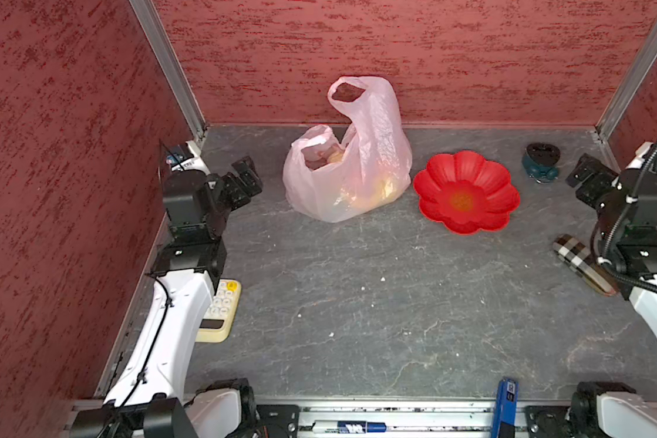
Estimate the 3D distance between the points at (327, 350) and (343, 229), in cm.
28.0
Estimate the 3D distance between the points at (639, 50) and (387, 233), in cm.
78.1
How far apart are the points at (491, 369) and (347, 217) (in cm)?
44.7
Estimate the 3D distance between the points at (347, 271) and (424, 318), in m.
0.196
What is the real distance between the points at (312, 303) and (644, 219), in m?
0.644
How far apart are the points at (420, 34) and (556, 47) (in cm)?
34.7
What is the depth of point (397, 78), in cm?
112.8
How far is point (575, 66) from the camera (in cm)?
111.0
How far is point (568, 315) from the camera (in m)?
0.898
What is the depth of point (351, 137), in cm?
94.6
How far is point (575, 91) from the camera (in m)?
1.175
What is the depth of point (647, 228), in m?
0.596
